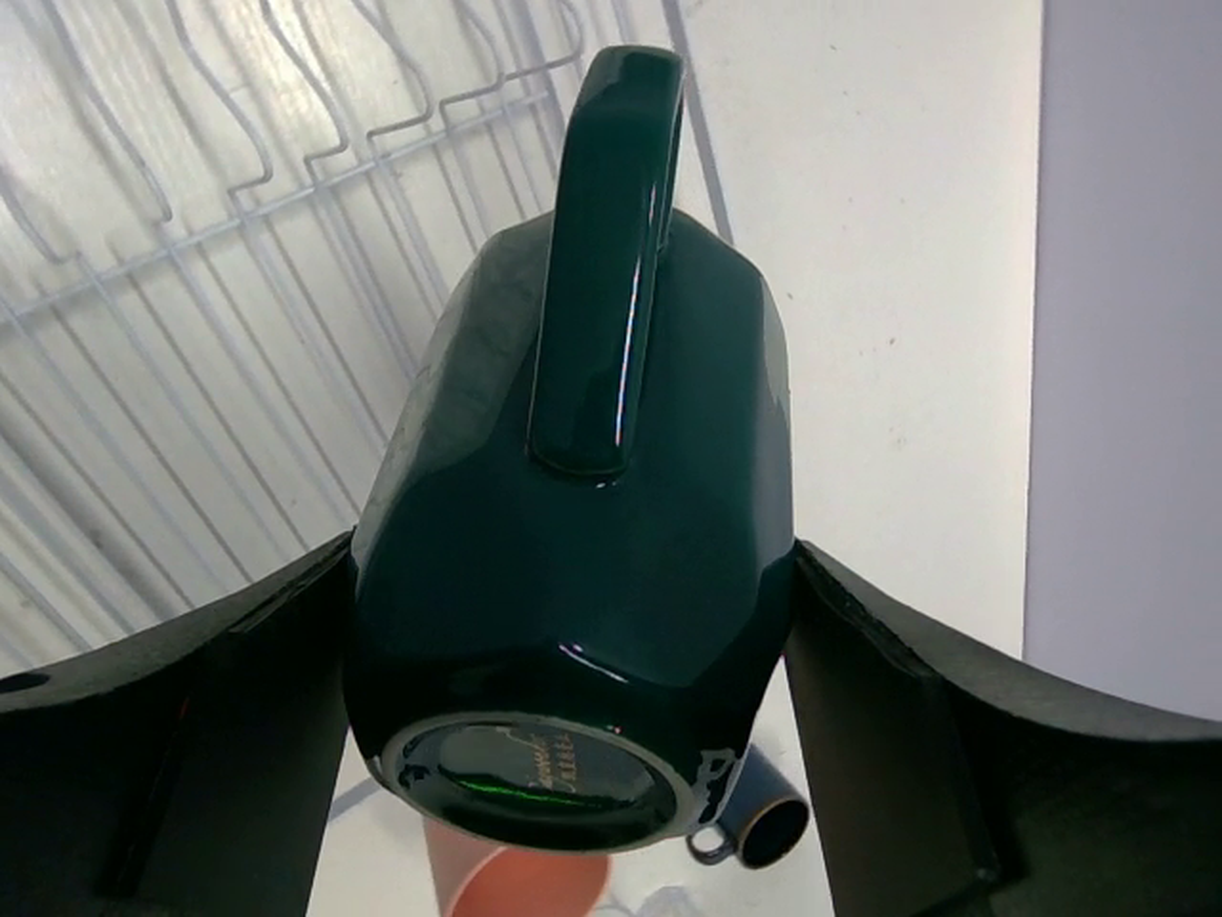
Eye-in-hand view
How much jaw opening does the dark teal mug at pixel (575,539) require in metres? Reply in plain English.
The dark teal mug at pixel (575,539) has a width of 0.067 meters.
What's the distance to the dark teal mug at pixel (575,539) from the camera position in metres? Reply in plain English.
In this image, the depth of the dark teal mug at pixel (575,539) is roughly 0.102 meters.
Please determine how far apart the dish rack at pixel (252,190) and the dark teal mug at pixel (575,539) are. Use metres. Reply in plain English.
The dark teal mug at pixel (575,539) lies at a distance from the dish rack at pixel (252,190) of about 0.285 meters.
Quick question, how long is the dark teal mug at pixel (575,539) in metres? Reply in plain English.
The length of the dark teal mug at pixel (575,539) is about 0.119 meters.
distance camera the dish rack at pixel (252,190)
Use metres. Reply in plain English.
From the lens, the dish rack at pixel (252,190) is about 0.312 meters away.
